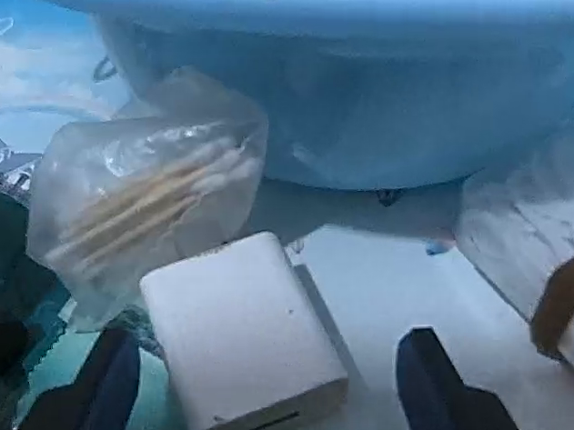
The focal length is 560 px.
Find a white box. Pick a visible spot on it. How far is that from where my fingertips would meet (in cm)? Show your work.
Where the fingertips would meet: pixel (274, 344), depth ≈ 12.9 cm
White box: pixel (252, 359), depth ≈ 12.1 cm
Forward = object depth - fingertip depth = 12.1 - 12.9 = -0.8 cm
Right of the fingertips ≈ -0.5 cm
Down from the fingertips ≈ 0.1 cm
Straight-line distance = √(forward² + right² + down²) = √((-0.8)² + (-0.5)² + 0.1²) = 0.9 cm
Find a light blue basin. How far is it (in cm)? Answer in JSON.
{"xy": [383, 80], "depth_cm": 12.4}
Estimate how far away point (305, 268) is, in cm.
16.7
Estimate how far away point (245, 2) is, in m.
0.089
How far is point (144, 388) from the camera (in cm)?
14.4
